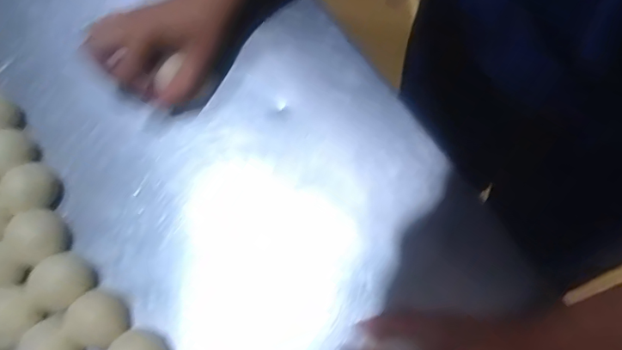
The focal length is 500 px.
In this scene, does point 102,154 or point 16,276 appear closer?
point 16,276

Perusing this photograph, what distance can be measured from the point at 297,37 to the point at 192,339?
10.46 inches

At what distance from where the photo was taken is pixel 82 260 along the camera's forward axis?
0.385 meters

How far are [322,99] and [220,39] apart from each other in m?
0.100

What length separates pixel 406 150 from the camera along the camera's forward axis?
41.3 cm

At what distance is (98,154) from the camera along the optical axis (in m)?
0.429

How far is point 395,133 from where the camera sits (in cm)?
41.8

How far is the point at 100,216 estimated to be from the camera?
1.337 feet

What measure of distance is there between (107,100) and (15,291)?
17.6 cm

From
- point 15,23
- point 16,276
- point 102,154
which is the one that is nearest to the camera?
point 16,276

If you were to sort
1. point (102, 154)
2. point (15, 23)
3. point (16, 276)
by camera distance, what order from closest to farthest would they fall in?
point (16, 276) → point (102, 154) → point (15, 23)

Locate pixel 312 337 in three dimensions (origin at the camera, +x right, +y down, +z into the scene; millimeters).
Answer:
(1, 120, 370)

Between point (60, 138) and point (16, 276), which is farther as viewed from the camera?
point (60, 138)

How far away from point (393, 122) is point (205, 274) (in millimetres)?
197

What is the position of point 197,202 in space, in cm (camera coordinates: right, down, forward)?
(-9.3, 2.2, 40.8)

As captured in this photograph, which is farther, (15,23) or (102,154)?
(15,23)

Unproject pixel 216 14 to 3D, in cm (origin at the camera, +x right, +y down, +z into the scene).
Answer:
(-7.9, -13.4, 41.4)

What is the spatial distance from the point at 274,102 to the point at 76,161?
176 millimetres

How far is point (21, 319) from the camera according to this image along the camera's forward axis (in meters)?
0.363

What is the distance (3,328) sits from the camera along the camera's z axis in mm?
361

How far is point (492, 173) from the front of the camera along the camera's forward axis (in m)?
0.371

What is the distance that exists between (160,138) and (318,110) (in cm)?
13.9

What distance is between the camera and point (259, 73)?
0.438m
